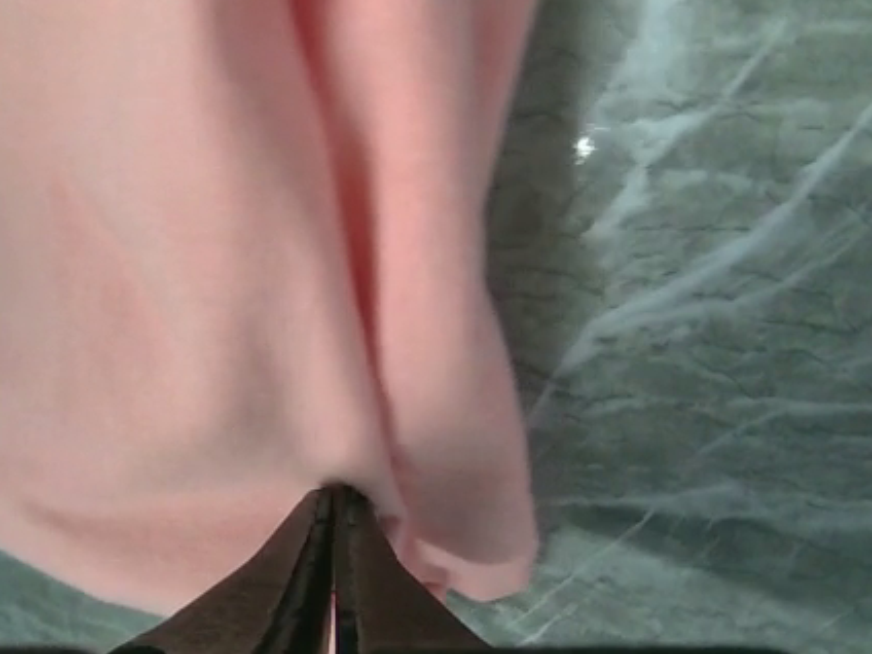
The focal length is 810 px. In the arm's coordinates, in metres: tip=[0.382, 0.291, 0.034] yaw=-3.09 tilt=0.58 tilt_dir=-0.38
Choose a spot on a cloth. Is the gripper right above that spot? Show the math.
Cloth: at (149, 173)
Spot straight below the gripper: (380, 457)
Error right in the image ~ -0.021 m
Error up in the image ~ 0.064 m
Image right, in the arm's axes = (cos(yaw), sin(yaw)) = (cos(-3.09), sin(-3.09)) = (-0.999, -0.052)
Image up, in the arm's axes = (-sin(yaw), cos(yaw)) = (0.052, -0.999)
Move = error right * image right + error up * image up = -0.021 * (-0.999, -0.052) + 0.064 * (0.052, -0.999) = (0.024, -0.063) m
New position = tip + move = (0.382, 0.291) + (0.024, -0.063) = (0.406, 0.228) m
Length of the move = sqrt(0.024**2 + (-0.063)**2) = 0.067 m
Lined up (within 0.02 m)? 0.067 >= 0.02, so no
